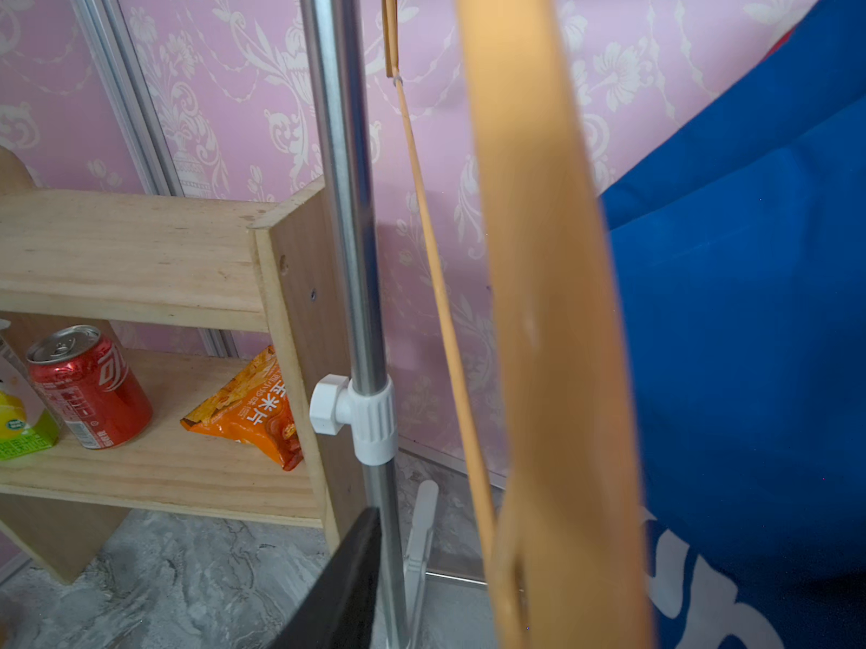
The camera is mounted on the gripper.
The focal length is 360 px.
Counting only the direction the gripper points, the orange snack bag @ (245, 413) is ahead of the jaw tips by 0.23 m.
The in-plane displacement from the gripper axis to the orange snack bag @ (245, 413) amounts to 0.21 m left and 0.16 m down.
